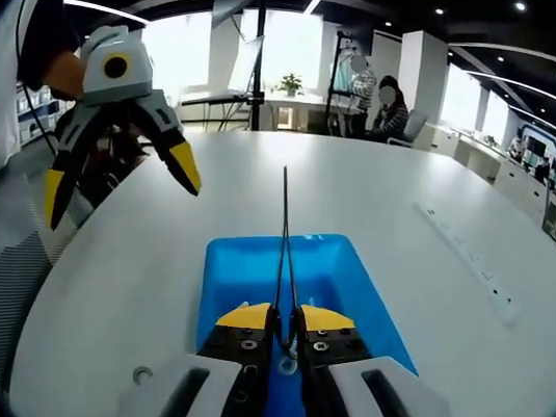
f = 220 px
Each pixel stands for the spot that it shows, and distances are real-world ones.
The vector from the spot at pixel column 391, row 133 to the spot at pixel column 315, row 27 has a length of 2.89 meters.
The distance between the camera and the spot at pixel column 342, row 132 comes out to 2.14 meters.
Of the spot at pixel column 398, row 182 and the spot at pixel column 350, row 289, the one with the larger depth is the spot at pixel column 398, row 182.
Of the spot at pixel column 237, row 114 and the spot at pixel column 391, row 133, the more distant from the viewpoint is the spot at pixel column 237, row 114.
